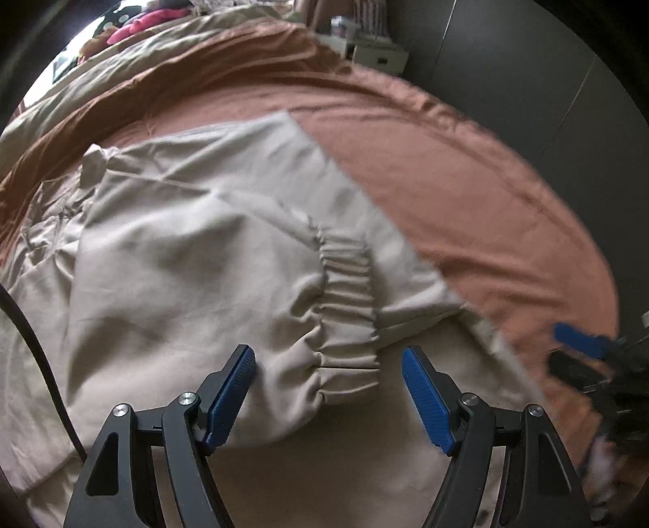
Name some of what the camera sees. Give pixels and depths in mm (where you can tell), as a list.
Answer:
- rust-brown bedspread (467, 183): 243 mm
- black cable (37, 358)
- beige jacket (183, 252): 132 mm
- dark wall (527, 81)

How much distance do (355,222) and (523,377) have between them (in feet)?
0.60

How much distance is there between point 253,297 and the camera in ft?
0.42

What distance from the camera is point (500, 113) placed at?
0.75 m

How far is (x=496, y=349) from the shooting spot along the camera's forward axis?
142mm

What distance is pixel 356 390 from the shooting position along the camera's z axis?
111mm

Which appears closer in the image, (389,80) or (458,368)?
(458,368)

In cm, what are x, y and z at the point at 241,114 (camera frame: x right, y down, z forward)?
(-11.7, -22.8, 27.6)

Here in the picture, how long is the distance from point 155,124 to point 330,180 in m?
0.33

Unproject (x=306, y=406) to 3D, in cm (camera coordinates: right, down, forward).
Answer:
(-0.9, 5.8, 10.3)

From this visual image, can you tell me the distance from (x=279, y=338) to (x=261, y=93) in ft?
1.28

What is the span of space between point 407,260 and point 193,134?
0.29 metres

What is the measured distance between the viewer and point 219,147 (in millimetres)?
229

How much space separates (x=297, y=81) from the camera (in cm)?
32.8

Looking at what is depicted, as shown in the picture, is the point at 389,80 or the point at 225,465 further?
the point at 389,80

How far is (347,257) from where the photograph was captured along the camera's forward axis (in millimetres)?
146

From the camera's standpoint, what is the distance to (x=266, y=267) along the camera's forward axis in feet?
0.45

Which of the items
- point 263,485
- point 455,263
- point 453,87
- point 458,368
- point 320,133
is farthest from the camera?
point 453,87
